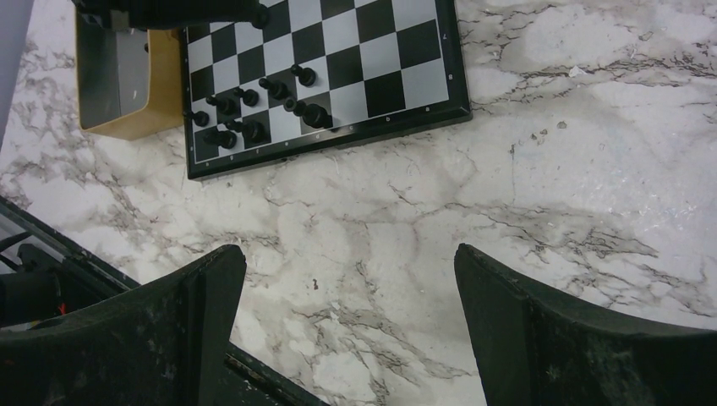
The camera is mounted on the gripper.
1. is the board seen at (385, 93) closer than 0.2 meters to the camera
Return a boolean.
false
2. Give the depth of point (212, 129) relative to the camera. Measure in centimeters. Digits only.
36.1
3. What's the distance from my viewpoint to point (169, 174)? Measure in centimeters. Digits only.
40.7
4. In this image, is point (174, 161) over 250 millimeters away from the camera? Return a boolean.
true
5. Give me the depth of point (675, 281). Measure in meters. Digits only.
0.224
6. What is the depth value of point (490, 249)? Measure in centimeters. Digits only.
26.8
